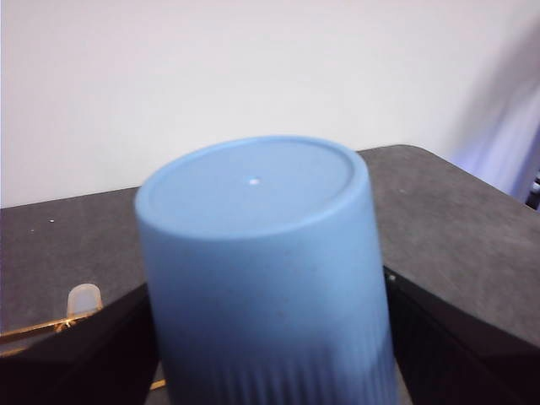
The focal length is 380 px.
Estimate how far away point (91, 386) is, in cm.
8.2
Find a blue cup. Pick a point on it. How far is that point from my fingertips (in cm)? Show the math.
Where the fingertips would meet: pixel (275, 280), depth: about 13.3 cm
Blue cup: pixel (257, 227), depth: about 7.6 cm
Ahead = object depth - fingertip depth = 7.6 - 13.3 = -5.7 cm
Right of the fingertips: about -0.4 cm
Down from the fingertips: about -2.2 cm
Straight-line distance = sqrt(ahead^2 + right^2 + down^2) = sqrt((-5.7)^2 + (-0.4)^2 + (-2.2)^2) = 6.1 cm
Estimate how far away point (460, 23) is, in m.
0.734
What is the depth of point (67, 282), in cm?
45.9
